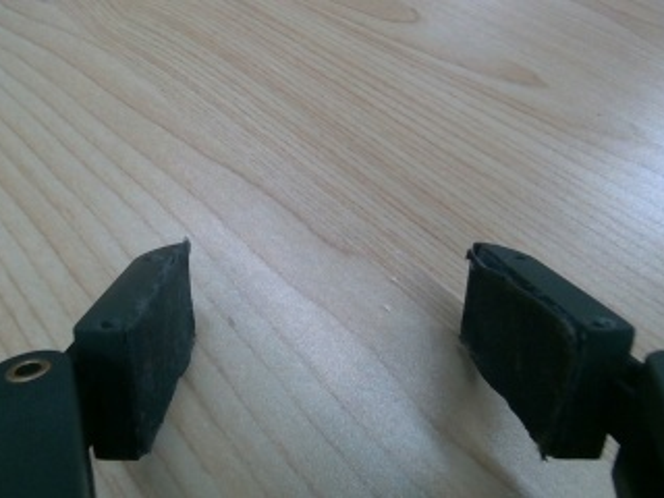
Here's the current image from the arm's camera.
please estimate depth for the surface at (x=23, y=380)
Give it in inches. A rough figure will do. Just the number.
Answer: 2
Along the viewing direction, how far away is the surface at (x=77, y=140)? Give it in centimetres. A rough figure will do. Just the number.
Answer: 13
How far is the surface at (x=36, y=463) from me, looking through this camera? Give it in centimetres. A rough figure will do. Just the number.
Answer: 4
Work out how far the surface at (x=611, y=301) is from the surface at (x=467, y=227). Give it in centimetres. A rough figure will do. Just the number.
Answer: 4
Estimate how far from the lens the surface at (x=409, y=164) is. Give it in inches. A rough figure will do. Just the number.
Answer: 5
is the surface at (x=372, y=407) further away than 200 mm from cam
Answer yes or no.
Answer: no
